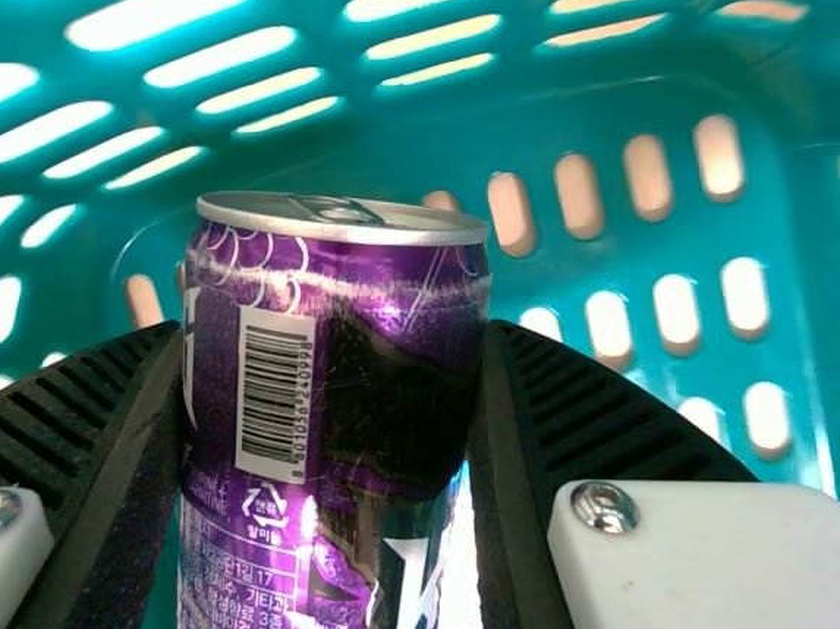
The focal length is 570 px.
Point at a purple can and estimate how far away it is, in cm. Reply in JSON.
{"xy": [336, 311], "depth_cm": 8.7}
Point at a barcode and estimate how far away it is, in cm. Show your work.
Pixel: (277, 343)
Endpoints: (270, 477), (278, 315)
Size in pixels = sqrt((278 - 270)^2 + (477 - 315)^2) = 162 px
True size: about 2.7 cm
Depth = focal length * true size / size in pixels = 570 * 2.7 / 162 = 9.5 cm
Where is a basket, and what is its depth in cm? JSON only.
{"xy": [620, 101], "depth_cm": 14.6}
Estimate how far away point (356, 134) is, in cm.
15.0
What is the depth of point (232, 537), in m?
0.10
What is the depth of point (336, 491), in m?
0.09
